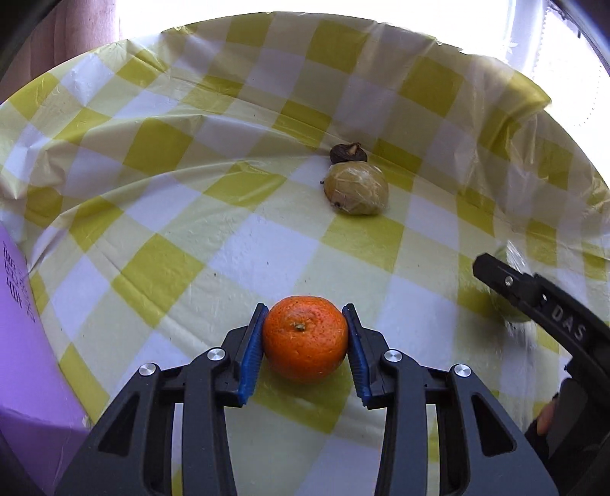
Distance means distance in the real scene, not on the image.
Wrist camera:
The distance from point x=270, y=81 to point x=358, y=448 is 333 millimeters.
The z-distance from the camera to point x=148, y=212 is 171 millimeters.
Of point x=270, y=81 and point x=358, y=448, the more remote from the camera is point x=270, y=81.
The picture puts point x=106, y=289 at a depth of 123 millimeters.
